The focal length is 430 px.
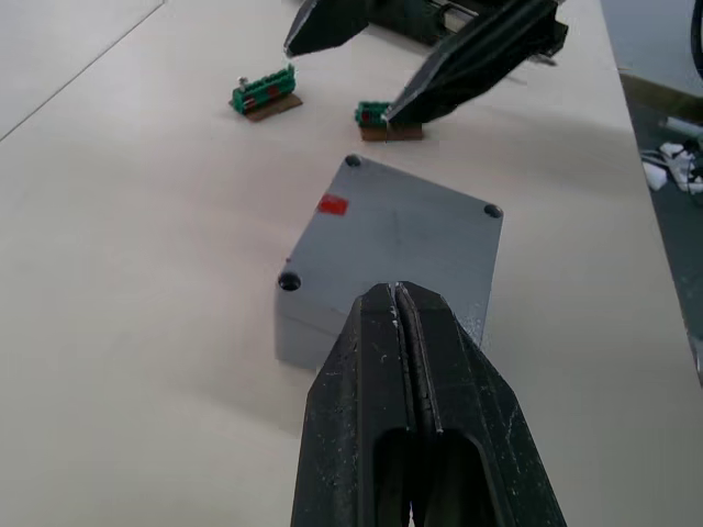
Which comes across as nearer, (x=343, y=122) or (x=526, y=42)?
(x=526, y=42)

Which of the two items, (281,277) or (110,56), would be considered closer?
(281,277)

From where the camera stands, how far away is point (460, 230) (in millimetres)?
162

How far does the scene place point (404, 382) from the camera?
63 millimetres

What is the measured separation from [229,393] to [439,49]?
138mm

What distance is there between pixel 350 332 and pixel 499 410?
2.7 cm

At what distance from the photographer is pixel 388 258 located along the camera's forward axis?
148mm

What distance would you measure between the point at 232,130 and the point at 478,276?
16.6 centimetres

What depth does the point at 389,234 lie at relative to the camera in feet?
0.507

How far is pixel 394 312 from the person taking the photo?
7.7cm

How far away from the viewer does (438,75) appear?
140 mm

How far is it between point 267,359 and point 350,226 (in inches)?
2.37

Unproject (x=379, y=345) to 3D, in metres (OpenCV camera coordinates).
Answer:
(0.005, 0.013, 0.068)

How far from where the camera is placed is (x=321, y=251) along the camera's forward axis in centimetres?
14.6

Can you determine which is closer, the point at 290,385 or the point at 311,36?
the point at 290,385

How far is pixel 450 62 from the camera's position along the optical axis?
0.449 feet

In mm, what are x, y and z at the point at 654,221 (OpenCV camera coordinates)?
(185, -25, 258)

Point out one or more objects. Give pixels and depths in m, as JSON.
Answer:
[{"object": "lid", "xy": [409, 235], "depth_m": 0.155}]
